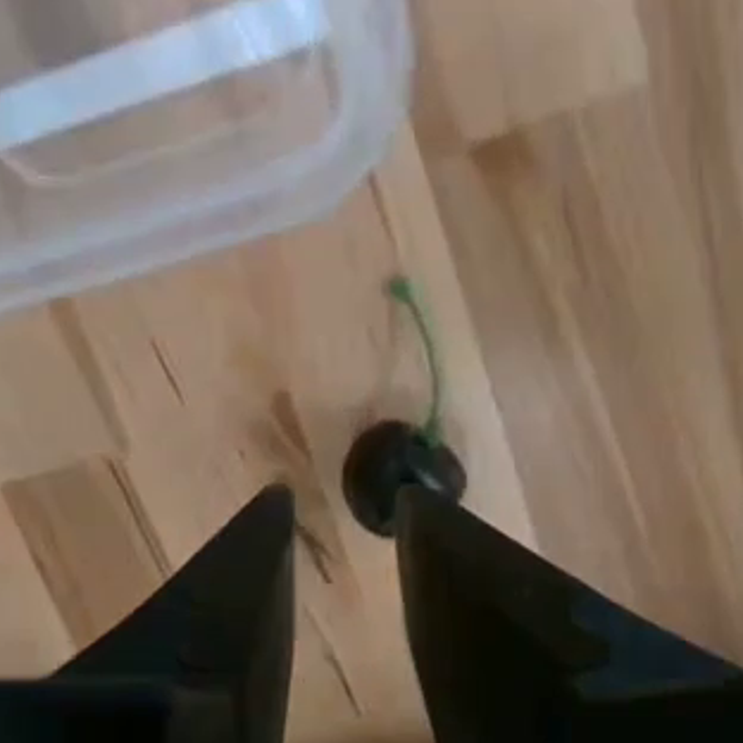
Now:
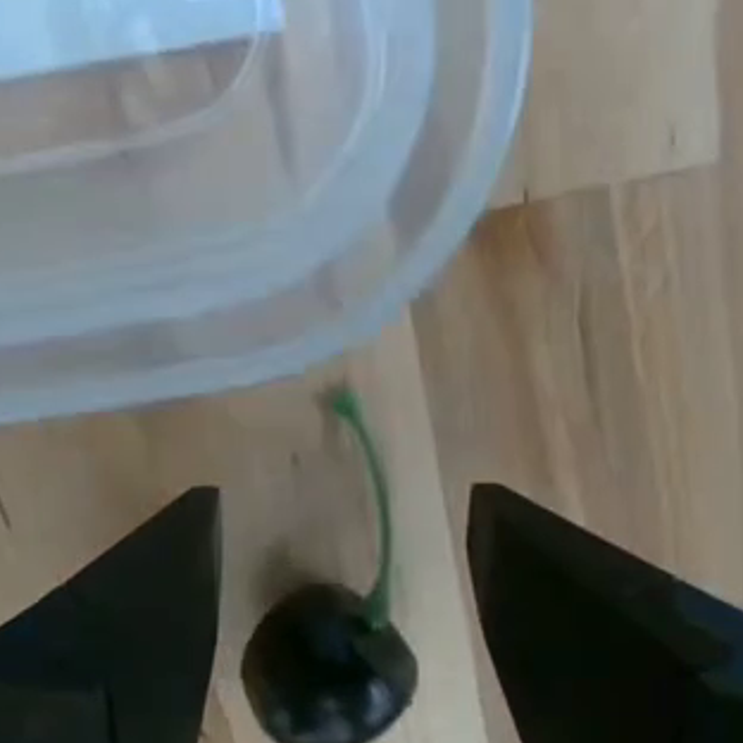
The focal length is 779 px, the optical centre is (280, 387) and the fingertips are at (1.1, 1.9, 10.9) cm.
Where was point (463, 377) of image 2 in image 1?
[481, 259]
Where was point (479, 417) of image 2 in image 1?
[497, 286]
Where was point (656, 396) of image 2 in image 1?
[629, 259]
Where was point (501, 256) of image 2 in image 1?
[500, 174]
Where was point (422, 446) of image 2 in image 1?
[458, 313]
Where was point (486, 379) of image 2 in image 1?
[499, 259]
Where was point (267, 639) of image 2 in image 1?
[357, 463]
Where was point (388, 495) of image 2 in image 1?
[435, 351]
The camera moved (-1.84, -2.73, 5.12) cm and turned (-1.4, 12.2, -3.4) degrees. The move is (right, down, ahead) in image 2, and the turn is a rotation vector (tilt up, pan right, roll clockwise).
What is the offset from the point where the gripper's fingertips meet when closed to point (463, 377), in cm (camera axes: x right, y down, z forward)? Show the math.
In image 1: (481, 259)
Lens distortion: small
With the camera's turn undone = (481, 259) rotated by (1.4, -12.2, 3.4) degrees = (319, 251)
Disparity in x = 319 - 463 = -144 px
Pixels from centre = 319 - 280 = 39 px
Depth = (focal length * move right - pixels from centre * move ahead) / disparity = (779 * (-1.84) - 39 * 5.12) / (-144) = (-1433.36 - 199.68) / (-144) = -1633.04 / (-144) = 11.3 cm
Right of the camera = (x - centre x) * depth / focal length = (463 - 280) * 11.3 / 779 = 2.7 cm
Down from the camera = (y - centre y) * depth / focal length = (377 - 387) * 11.3 / 779 = -0.1 cm
From the fingertips = (right, down, depth) - fingertips = (2.7, -0.1, 11.3) - (1.1, 1.9, 10.9) = (1.6, -2.0, 0.4) cm
Between the fingers? maybe
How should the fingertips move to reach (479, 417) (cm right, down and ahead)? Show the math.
In image 1: (497, 286)
Lens distortion: small
With the camera's turn undone = (497, 286) rotated by (1.4, -12.2, 3.4) degrees = (332, 278)
Disparity in x = 332 - 479 = -147 px
Pixels from centre = 332 - 280 = 52 px
Depth = (focal length * move right - pixels from centre * move ahead) / disparity = (779 * (-1.84) - 52 * 5.12) / (-147) = (-1433.36 - 266.24) / (-147) = -1699.6 / (-147) = 11.6 cm
Right of the camera = (x - centre x) * depth / focal length = (479 - 280) * 11.6 / 779 = 3.0 cm
Down from the camera = (y - centre y) * depth / focal length = (417 - 387) * 11.6 / 779 = 0.4 cm
From the fingertips = (right, down, depth) - fingertips = (3.0, 0.4, 11.6) - (1.1, 1.9, 10.9) = (1.9, -1.5, 0.7) cm
Between the fingers? maybe
